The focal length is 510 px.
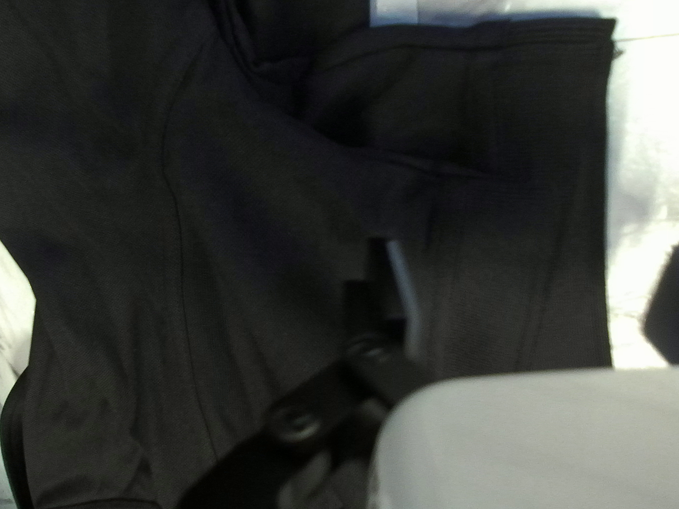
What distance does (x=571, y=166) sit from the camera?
16.1cm

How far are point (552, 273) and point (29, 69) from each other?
0.661 ft

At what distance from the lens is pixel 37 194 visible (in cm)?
20.3

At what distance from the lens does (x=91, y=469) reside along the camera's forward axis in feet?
0.837

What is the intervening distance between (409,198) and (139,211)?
0.352 ft

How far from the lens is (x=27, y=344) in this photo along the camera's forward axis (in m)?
0.276

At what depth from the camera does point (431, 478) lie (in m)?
0.065

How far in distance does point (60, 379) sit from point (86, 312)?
1.81 inches

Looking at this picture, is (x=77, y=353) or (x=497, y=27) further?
(x=77, y=353)

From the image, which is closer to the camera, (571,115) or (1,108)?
(571,115)

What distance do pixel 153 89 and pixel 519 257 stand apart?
0.140m

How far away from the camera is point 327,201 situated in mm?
179

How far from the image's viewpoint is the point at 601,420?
0.071m

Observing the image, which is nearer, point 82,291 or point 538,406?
point 538,406

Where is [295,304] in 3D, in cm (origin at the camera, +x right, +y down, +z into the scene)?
(-1.7, 1.9, 19.8)

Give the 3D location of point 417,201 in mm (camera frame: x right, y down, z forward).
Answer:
(26, -17, 172)

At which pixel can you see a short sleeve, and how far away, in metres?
[535, 235], 0.170 metres

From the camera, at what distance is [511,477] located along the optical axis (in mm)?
64
